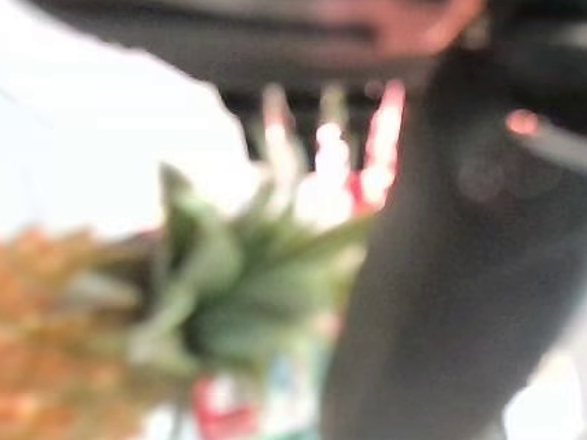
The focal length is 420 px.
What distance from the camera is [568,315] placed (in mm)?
55

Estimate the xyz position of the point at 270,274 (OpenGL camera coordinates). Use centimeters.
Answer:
(-0.7, -1.6, -12.5)

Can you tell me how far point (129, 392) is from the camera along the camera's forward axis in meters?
0.115

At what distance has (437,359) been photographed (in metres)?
0.065

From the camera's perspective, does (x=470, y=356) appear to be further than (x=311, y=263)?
No

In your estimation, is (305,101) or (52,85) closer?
(305,101)

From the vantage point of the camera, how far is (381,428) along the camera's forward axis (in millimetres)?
82

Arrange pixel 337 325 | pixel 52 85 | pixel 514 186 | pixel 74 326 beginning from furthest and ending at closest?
pixel 52 85, pixel 74 326, pixel 337 325, pixel 514 186

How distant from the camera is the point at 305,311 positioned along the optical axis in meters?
0.121

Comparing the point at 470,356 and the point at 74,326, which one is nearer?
the point at 470,356

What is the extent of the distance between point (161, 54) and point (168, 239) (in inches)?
2.36

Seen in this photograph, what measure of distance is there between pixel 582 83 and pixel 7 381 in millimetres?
127

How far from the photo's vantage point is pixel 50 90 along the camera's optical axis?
0.281 m

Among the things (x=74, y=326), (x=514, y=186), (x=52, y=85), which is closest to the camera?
(x=514, y=186)

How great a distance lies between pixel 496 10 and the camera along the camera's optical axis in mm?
50

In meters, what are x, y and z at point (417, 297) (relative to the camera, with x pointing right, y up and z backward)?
(0.019, -0.012, -0.061)

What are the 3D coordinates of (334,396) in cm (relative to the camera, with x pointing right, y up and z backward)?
(0.9, -3.6, -8.5)

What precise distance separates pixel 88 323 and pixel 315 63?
91 millimetres

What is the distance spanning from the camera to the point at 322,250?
123 mm

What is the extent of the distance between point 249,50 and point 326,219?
0.067 meters

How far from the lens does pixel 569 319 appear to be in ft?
0.183

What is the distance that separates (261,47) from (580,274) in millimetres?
55

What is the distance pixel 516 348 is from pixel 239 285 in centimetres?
8.1
